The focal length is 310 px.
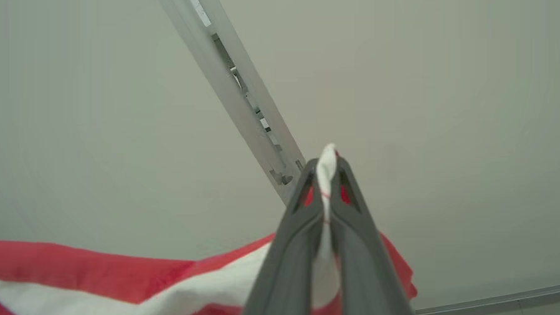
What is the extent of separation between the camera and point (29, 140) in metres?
0.686

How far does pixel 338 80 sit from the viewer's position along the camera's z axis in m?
0.455

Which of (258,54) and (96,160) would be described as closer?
(258,54)

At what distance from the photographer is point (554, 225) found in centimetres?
46.1

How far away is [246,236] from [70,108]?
417mm

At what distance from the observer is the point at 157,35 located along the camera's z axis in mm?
504

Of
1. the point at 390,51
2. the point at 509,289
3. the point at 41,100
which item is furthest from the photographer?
the point at 41,100

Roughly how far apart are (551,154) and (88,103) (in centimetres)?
78.8

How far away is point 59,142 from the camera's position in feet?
2.185

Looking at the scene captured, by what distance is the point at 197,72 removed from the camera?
20.29 inches

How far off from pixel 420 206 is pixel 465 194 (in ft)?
0.242

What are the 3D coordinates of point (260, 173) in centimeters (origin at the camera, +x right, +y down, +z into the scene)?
(-3.5, 2.9, 57.3)

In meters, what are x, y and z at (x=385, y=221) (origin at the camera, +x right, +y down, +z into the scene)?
(0.192, 0.116, 0.546)

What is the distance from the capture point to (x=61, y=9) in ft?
1.742

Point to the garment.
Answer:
(72, 292)

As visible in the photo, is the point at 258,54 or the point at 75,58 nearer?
the point at 258,54

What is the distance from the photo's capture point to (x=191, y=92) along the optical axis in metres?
0.535

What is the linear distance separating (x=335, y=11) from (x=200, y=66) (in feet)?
0.763
